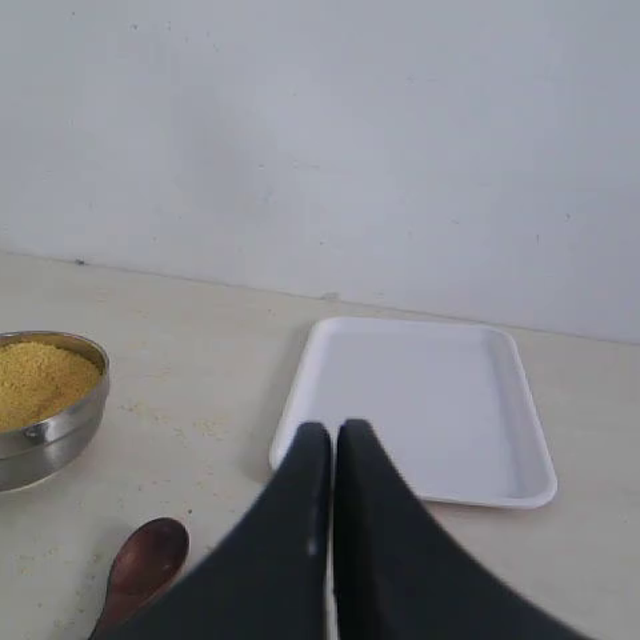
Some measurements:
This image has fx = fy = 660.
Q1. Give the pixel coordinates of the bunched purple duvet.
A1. Not in the image.

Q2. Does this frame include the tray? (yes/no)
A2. Yes.

